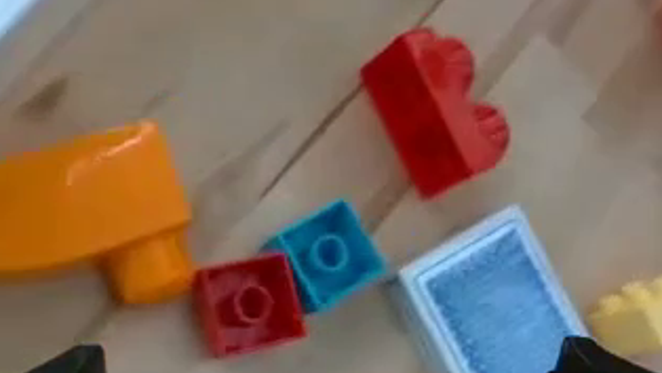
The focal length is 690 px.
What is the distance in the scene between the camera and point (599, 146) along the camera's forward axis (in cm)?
34.7

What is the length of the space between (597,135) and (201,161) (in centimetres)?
19.9

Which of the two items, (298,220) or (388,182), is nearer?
(298,220)

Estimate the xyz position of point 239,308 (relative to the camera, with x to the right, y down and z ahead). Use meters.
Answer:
(-0.032, 0.042, 0.232)

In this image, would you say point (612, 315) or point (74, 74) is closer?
point (74, 74)

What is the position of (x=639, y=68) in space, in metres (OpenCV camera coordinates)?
(0.157, -0.059, 0.373)

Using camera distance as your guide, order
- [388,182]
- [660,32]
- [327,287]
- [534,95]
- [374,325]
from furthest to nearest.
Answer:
[660,32]
[534,95]
[388,182]
[374,325]
[327,287]

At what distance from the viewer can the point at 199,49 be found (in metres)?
0.277

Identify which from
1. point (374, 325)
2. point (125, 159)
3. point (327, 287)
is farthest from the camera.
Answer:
point (374, 325)

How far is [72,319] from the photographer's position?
0.746 ft

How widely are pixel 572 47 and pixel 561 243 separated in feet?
0.336

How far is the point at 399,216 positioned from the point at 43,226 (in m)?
0.146

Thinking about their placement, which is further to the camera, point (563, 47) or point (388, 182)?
point (563, 47)

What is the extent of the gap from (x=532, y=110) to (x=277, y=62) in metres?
0.127

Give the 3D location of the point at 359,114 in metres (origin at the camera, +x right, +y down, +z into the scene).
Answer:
(0.011, -0.030, 0.298)

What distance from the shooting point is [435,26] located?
1.076 feet

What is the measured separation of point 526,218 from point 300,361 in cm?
12.8

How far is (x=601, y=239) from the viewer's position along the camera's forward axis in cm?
33.1

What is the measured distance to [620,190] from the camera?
34.5 centimetres

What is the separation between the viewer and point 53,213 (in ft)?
0.686

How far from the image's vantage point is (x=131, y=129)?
0.225 m

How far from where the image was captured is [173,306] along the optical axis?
242 millimetres
